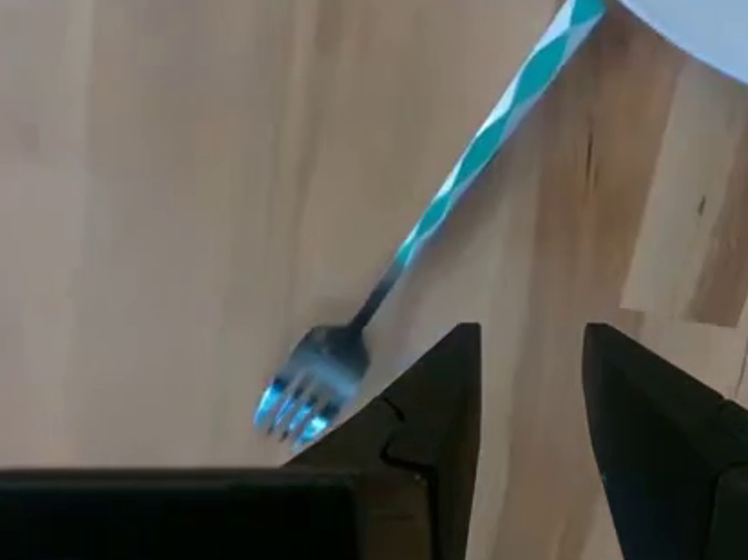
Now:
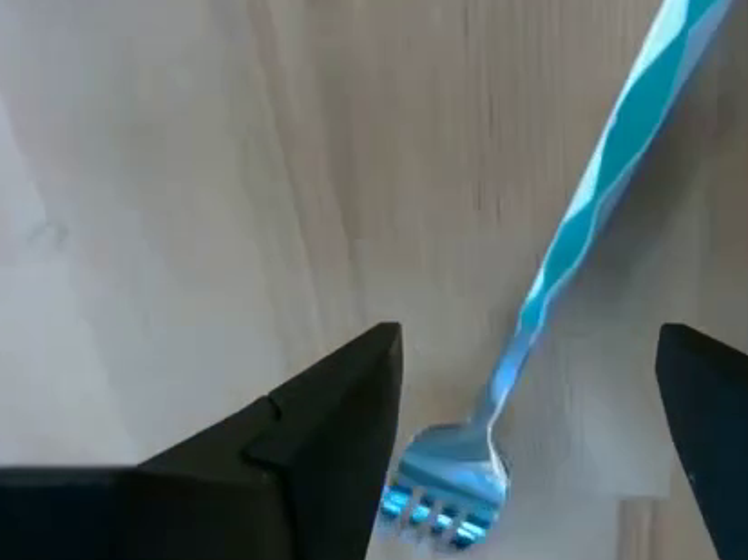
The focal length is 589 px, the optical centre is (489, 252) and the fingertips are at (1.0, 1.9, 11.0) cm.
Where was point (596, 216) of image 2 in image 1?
[453, 197]
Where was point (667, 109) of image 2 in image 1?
[498, 147]
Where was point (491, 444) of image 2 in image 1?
[361, 344]
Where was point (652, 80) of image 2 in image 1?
[493, 129]
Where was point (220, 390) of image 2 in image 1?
[175, 294]
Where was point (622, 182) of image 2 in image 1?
[469, 181]
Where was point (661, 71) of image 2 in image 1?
[498, 125]
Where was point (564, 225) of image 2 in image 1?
[434, 201]
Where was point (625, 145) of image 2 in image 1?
[474, 162]
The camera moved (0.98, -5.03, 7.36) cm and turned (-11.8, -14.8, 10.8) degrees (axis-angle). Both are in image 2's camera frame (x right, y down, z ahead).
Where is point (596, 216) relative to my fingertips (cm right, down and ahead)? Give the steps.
Match in image 1: (453, 197)
Lens distortion: small
Without the rotation = (453, 197) rotated by (11.8, 14.8, -10.8) degrees = (586, 62)
Parallax in y = 62 − 216 = -154 px
Pixels from centre = 62 − 252 = -190 px
Depth = (focal length × move down − pixels from centre × move ahead) ÷ parallax = (589 × (-5.03) − (-190) × 7.36) ÷ (-154) = (-2962.67 − (-1398.4)) ÷ (-154) = -1564.27 ÷ (-154) = 10.2 cm
Right of the camera = (x − centre x) × depth ÷ focal length = (596 − 489) × 10.2 ÷ 589 = 1.9 cm
Down from the camera = (y − centre y) × depth ÷ focal length = (216 − 252) × 10.2 ÷ 589 = -0.6 cm
From the fingertips = (right, down, depth) − fingertips = (1.9, -0.6, 10.2) − (1.0, 1.9, 11.0) = (0.9, -2.5, -0.8) cm
Would the fingertips close on that exact spot? no
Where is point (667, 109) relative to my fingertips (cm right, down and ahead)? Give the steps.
Match in image 1: (498, 147)
Lens distortion: small
Without the rotation = (498, 147) rotated by (11.8, 14.8, -10.8) degrees = (625, -6)
Parallax in y = -6 − 109 = -115 px
Pixels from centre = -6 − 252 = -258 px
Depth = (focal length × move down − pixels from centre × move ahead) ÷ parallax = (589 × (-5.03) − (-258) × 7.36) ÷ (-115) = (-2962.67 − (-1898.88)) ÷ (-115) = -1063.79 ÷ (-115) = 9.3 cm
Right of the camera = (x − centre x) × depth ÷ focal length = (667 − 489) × 9.3 ÷ 589 = 2.8 cm
Down from the camera = (y − centre y) × depth ÷ focal length = (109 − 252) × 9.3 ÷ 589 = -2.3 cm
From the fingertips = (right, down, depth) − fingertips = (2.8, -2.3, 9.3) − (1.0, 1.9, 11.0) = (1.8, -4.2, -1.7) cm
Would the fingertips close on that exact spot? no
